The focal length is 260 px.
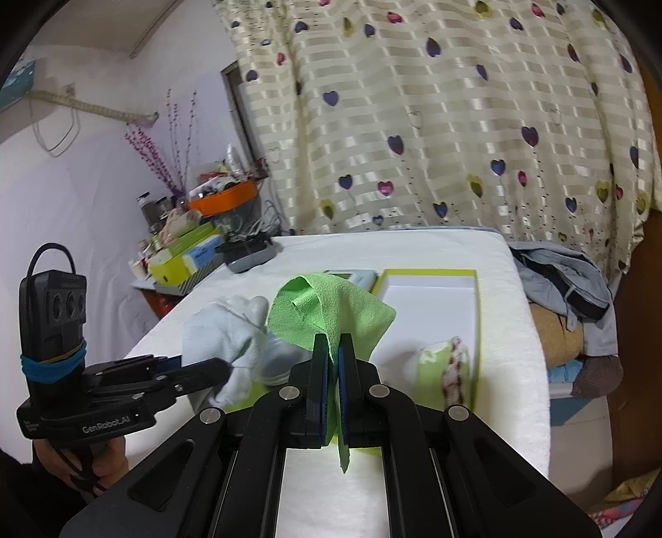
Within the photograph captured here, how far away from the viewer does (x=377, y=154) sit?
701mm

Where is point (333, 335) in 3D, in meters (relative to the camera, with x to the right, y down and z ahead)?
(0.002, 0.025, 0.109)

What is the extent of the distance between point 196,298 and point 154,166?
2.860ft

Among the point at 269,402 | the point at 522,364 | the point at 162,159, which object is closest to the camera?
the point at 269,402

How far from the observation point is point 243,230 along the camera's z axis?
39.28 inches

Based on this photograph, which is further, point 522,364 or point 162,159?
point 162,159

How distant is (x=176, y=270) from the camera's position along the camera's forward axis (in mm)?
714

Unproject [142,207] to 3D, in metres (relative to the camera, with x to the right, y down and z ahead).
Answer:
(-0.982, -0.371, 1.041)

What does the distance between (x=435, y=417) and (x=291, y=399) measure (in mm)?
47

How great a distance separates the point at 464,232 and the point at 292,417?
564mm

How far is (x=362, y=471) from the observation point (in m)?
0.19

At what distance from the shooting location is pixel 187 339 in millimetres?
160

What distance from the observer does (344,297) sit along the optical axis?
0.413 feet

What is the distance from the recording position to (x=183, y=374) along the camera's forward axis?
136 mm

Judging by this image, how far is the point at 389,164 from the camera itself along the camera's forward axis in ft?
2.33

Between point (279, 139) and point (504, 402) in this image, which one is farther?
point (279, 139)

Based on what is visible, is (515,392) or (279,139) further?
(279,139)

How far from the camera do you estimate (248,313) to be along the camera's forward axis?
0.604 ft

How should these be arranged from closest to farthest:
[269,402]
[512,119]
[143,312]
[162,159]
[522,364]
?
[269,402] < [522,364] < [512,119] < [162,159] < [143,312]

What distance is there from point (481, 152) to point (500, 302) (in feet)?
1.59

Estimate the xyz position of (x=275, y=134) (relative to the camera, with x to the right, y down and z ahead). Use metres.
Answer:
(-0.165, -0.440, 0.685)

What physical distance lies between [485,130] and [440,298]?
0.52 m

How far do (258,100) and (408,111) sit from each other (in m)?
0.46
